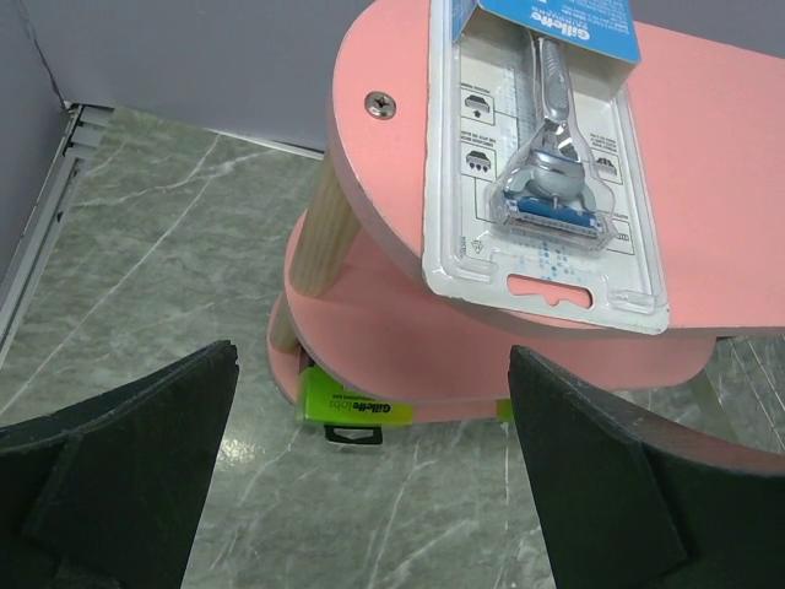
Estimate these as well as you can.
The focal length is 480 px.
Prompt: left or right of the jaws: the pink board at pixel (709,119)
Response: Right

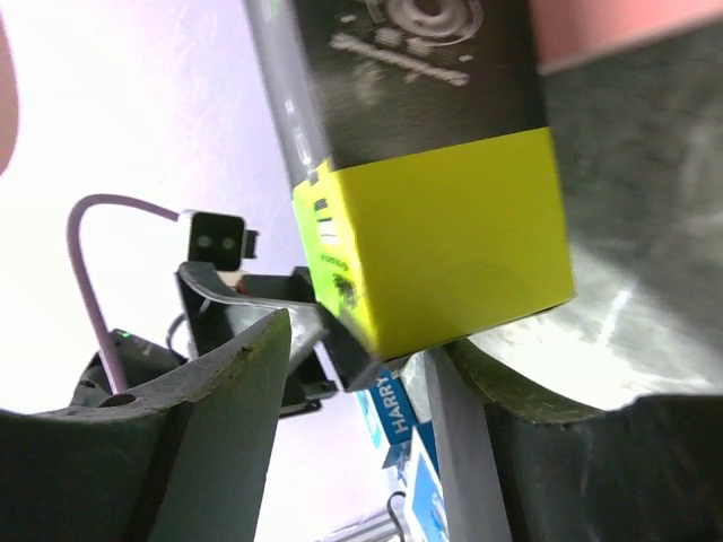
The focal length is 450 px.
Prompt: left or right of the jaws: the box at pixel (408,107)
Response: Right

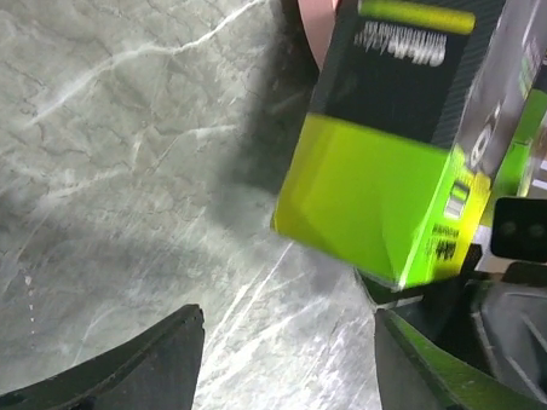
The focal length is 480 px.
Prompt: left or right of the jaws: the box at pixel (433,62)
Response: Right

